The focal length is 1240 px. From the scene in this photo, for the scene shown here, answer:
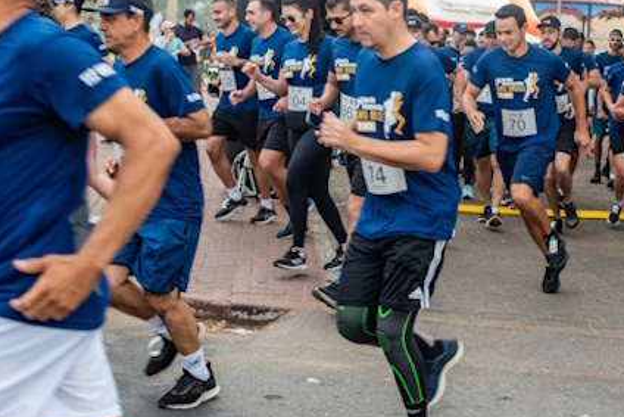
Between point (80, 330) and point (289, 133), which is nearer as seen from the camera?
point (80, 330)

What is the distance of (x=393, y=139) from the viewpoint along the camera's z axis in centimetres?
521

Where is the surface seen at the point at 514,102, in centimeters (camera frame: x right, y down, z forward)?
(149, -78, 902)

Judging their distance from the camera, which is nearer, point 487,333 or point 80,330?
point 80,330

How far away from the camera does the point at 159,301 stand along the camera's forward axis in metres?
5.64

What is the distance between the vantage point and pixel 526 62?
909cm

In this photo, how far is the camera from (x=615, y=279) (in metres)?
9.87

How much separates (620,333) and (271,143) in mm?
3385

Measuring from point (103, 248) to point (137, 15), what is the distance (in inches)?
113

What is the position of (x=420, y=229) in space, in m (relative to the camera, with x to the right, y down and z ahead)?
(0.45, 0.09, 5.14)

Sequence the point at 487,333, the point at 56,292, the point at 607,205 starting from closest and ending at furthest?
the point at 56,292 < the point at 487,333 < the point at 607,205

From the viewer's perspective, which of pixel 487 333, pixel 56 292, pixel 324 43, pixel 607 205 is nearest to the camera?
pixel 56 292

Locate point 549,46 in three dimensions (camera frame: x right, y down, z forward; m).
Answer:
(2.42, -1.65, 12.44)

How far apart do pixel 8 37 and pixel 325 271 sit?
20.6 feet

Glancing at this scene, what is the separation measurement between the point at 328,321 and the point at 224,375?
1.45 meters

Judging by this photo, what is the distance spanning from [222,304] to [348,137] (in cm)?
364

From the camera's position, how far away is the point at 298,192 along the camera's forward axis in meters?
8.88

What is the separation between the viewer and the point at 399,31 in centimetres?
517

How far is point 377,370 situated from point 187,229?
1631mm

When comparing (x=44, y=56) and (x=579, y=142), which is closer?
(x=44, y=56)

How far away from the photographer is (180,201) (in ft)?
18.7

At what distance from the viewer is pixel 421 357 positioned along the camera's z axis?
522cm

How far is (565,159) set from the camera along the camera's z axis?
11716 mm
